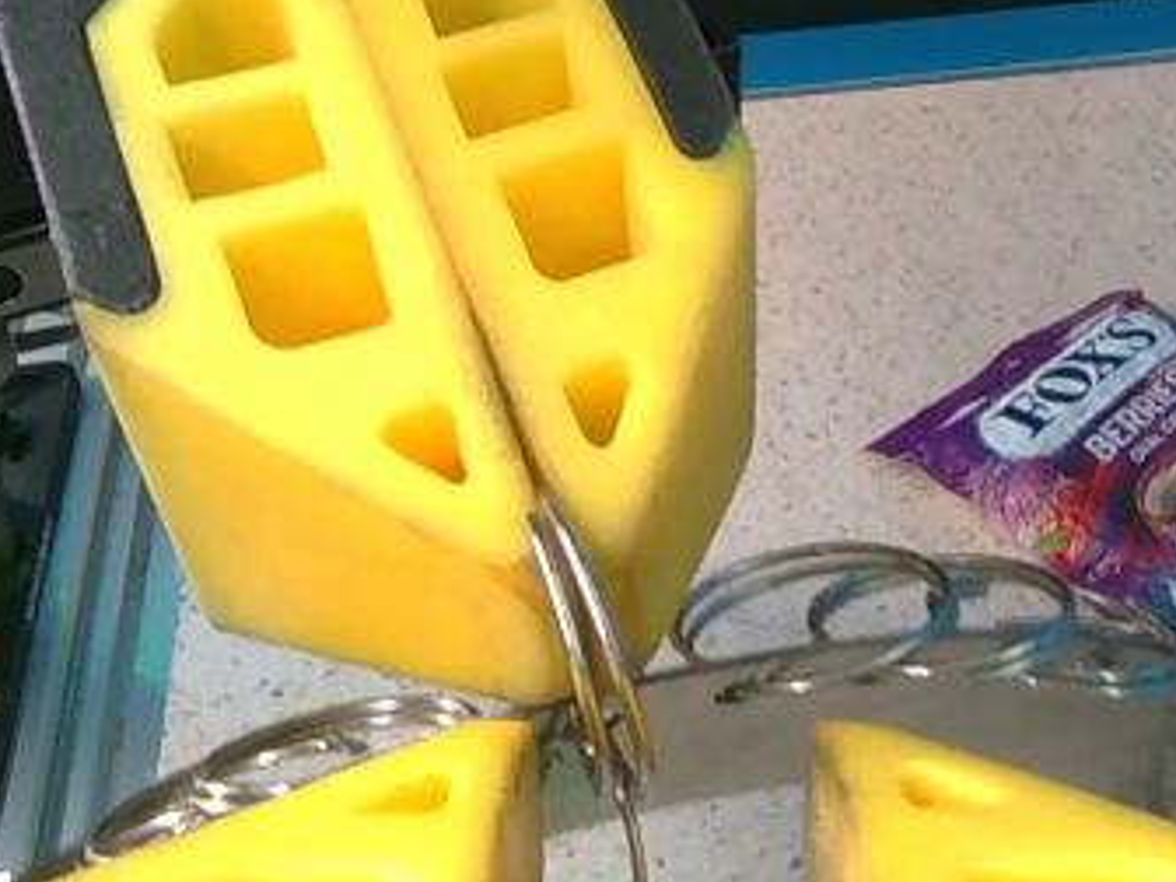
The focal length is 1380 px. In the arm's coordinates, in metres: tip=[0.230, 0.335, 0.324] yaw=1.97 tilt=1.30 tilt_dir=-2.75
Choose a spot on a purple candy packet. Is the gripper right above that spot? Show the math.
Purple candy packet: pixel (1167, 474)
Spot straight below the gripper: (673, 792)
Gap right in the picture ≈ 0.178 m
Gap up in the picture ≈ 0.263 m
Picture right, in the arm's axes = (cos(yaw), sin(yaw)) = (cos(1.97), sin(1.97)) = (-0.389, 0.921)
Picture up, in the arm's axes = (-sin(yaw), cos(yaw)) = (-0.921, -0.389)
Move = gap right × picture right + gap up × picture up = 0.178 × (-0.389, 0.921) + 0.263 × (-0.921, -0.389) = (-0.311, 0.062) m
Target = tip + move = (0.230, 0.335) + (-0.311, 0.062) = (-0.081, 0.397) m
Distance to move = √((-0.311)² + 0.062²) = 0.317 m
Lined up (within 0.02 m)? 0.317 ≥ 0.02, so no
